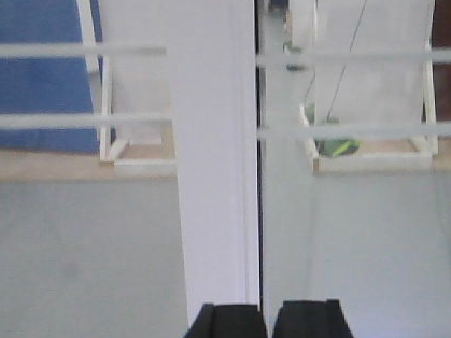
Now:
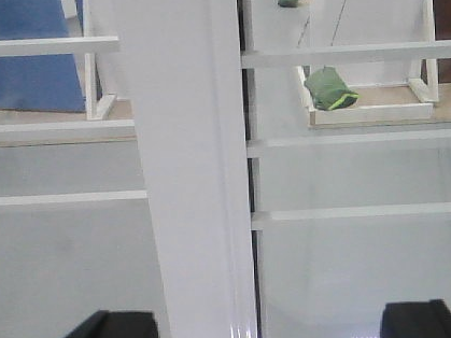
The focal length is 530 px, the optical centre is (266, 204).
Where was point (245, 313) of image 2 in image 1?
[250, 222]
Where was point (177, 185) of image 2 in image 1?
[196, 93]
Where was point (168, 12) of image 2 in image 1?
out of view
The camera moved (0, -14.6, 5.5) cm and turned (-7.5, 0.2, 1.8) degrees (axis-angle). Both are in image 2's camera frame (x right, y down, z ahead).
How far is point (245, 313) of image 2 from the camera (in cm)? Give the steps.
Same point in image 1: (250, 222)
Lens distortion: small
With the camera's turn undone = (250, 222) rotated by (7.5, -0.2, -1.8) degrees = (248, 153)
Shift in y = 153 - 313 = -160 px
Pixels from centre = 153 - 204 = -51 px
Depth = (focal length * move down - pixels from centre * move ahead) / shift = (530 * (-14.6) - (-51) * 5.5) / (-160) = (-7738 - (-280.5)) / (-160) = -7457.5 / (-160) = 46.6 cm
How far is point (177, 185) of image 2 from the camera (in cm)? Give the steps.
Same point in image 1: (196, 93)
Lens distortion: small
With the camera's turn undone = (196, 93) rotated by (7.5, -0.2, -1.8) degrees = (187, 20)
Shift in y = 20 - 185 = -165 px
Pixels from centre = 20 - 204 = -184 px
Depth = (focal length * move down - pixels from centre * move ahead) / shift = (530 * (-14.6) - (-184) * 5.5) / (-165) = (-7738 - (-1012)) / (-165) = -6726 / (-165) = 40.8 cm
